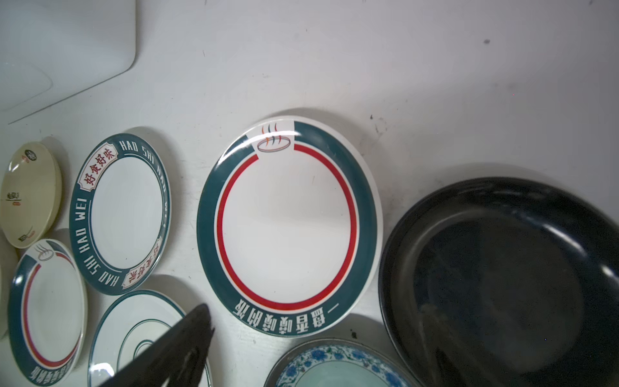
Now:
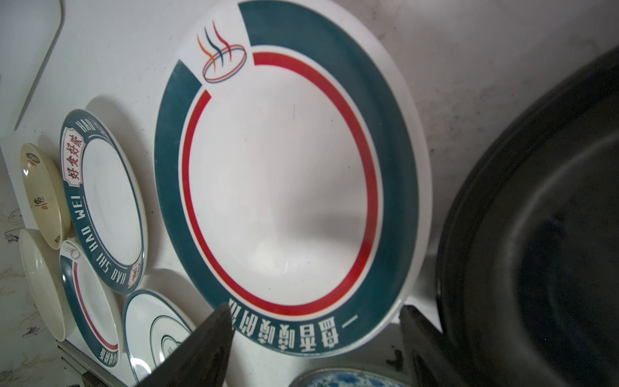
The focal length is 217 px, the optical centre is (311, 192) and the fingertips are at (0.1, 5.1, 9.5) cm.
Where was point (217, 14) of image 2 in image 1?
[279, 120]
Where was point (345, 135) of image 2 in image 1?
[342, 198]
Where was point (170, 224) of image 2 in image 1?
[200, 238]
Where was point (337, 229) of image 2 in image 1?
[330, 251]
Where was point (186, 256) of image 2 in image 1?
[209, 265]
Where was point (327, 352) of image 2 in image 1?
[315, 331]
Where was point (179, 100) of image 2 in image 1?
[235, 155]
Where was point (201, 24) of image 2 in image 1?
[267, 122]
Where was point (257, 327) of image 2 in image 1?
[261, 320]
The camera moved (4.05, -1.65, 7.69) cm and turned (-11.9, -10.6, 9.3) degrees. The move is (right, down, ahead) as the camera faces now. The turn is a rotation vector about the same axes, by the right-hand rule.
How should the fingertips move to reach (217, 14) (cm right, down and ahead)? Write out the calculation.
Same point in image 1: (279, 120)
Lens distortion: small
Corrected for the turn = (279, 120) rotated by (11.9, 10.6, -9.3) degrees = (302, 71)
Disparity in x = 302 - 217 = 85 px
Pixels from centre = 302 - 311 = -9 px
Depth = (focal length · move right - pixels from centre · move ahead) / disparity = (217 · 4.05 - (-9) · 7.69) / 85 = (878.85 - (-69.21)) / 85 = 948.06 / 85 = 11.2 cm
Right of the camera ≈ -4.9 cm
Down from the camera ≈ -8.6 cm
Offset = (right, down, depth) - fingertips = (-4.9, -8.6, 11.2) - (0.1, 5.1, 9.5) = (-5.0, -13.7, 1.7) cm
Would closing now pinch that exact spot? no
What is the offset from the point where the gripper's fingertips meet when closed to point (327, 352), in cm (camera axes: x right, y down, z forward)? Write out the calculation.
Same point in image 1: (315, 331)
Lens distortion: small
Corrected for the turn = (315, 331) rotated by (11.9, 10.6, -9.3) degrees = (371, 272)
Disparity in y = 272 - 352 = -80 px
Pixels from centre = 272 - 192 = 80 px
Depth = (focal length · move down - pixels from centre · move ahead) / disparity = (217 · (-1.65) - 80 · 7.69) / (-80) = (-358.05 - 615.2) / (-80) = -973.25 / (-80) = 12.2 cm
Right of the camera ≈ 0.9 cm
Down from the camera ≈ 8.4 cm
Offset = (right, down, depth) - fingertips = (0.9, 8.4, 12.2) - (0.1, 5.1, 9.5) = (0.8, 3.3, 2.7) cm
Would closing now pinch that exact spot? no
